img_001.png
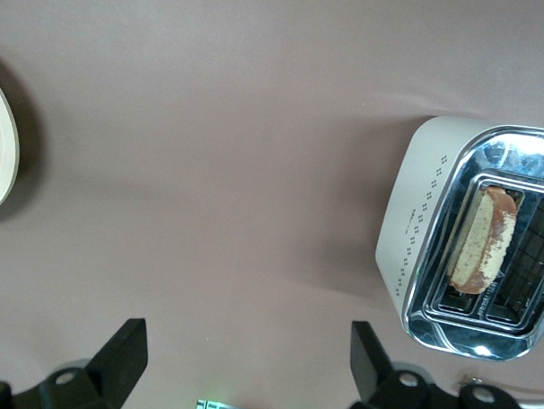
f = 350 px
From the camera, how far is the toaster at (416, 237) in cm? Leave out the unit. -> 37.5
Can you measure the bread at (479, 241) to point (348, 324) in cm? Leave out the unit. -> 32.3
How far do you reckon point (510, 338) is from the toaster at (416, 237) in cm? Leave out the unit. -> 14.9
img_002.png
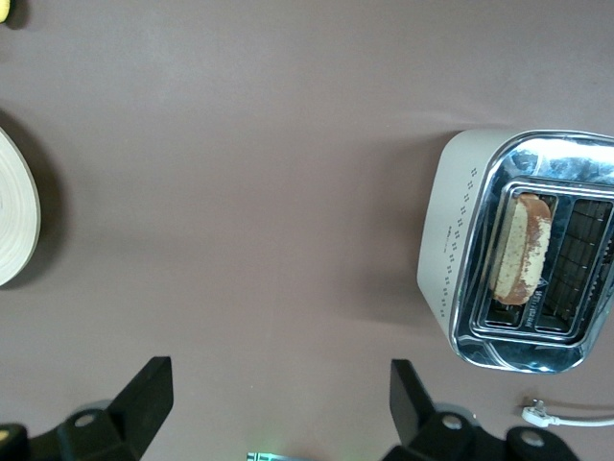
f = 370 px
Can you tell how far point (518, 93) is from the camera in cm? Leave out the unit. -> 48.2
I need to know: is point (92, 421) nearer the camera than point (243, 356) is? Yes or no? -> yes
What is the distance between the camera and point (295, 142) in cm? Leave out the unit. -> 51.2
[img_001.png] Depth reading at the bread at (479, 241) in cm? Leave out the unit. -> 31.2
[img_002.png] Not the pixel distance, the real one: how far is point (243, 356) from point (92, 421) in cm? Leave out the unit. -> 52.6
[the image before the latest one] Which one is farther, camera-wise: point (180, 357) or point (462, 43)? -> point (180, 357)
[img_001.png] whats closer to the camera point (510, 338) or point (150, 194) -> point (510, 338)
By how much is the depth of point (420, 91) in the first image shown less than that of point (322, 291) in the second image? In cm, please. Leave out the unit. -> 10.2
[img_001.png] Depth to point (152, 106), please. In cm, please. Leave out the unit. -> 50.3
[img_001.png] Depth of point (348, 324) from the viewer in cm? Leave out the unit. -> 58.2
